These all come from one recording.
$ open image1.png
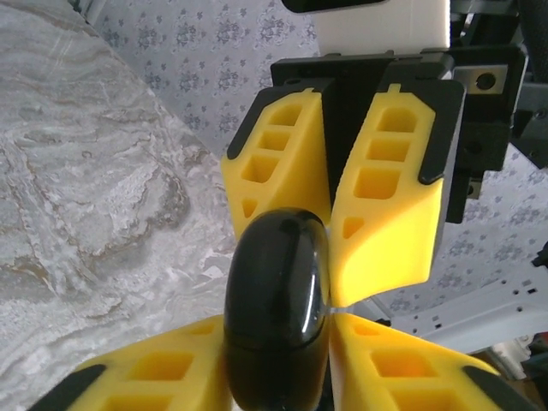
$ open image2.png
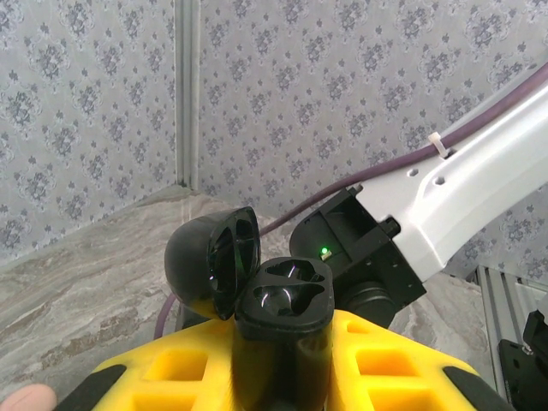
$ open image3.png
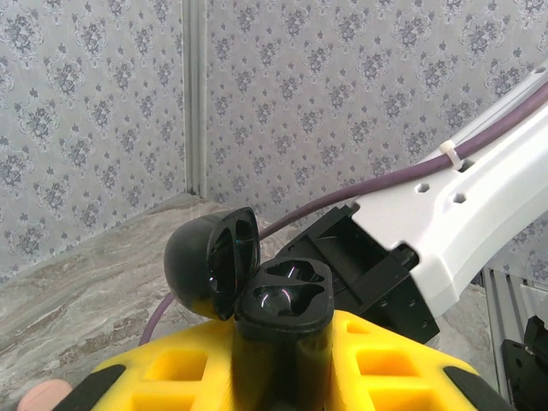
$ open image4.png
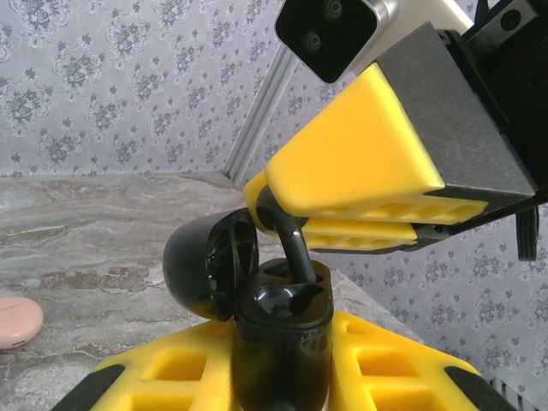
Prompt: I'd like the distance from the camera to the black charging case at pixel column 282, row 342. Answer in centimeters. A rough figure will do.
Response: 6 cm

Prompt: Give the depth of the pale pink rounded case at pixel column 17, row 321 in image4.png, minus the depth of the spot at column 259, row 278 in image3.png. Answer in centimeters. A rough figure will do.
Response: 21 cm

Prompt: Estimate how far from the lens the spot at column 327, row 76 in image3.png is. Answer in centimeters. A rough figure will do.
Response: 70 cm

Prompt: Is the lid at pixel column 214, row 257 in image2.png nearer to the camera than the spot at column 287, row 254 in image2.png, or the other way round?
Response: the lid at pixel column 214, row 257 in image2.png

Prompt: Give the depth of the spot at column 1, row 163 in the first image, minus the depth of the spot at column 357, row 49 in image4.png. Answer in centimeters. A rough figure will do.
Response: 21 cm

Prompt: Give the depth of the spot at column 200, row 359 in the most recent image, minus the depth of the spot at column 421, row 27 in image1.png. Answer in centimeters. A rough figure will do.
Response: -6 cm

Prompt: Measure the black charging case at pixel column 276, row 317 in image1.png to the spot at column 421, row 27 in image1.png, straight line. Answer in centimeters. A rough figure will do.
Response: 12 cm

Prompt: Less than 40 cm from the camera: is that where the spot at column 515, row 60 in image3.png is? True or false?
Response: false

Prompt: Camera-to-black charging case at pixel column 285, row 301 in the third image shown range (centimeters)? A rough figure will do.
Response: 7 cm

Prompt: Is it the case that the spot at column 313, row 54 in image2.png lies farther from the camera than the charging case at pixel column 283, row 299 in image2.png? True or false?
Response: true

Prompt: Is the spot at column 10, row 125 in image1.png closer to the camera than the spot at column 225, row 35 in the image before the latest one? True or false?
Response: true

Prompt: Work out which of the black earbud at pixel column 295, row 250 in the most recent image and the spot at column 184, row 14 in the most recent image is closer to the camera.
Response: the black earbud at pixel column 295, row 250 in the most recent image

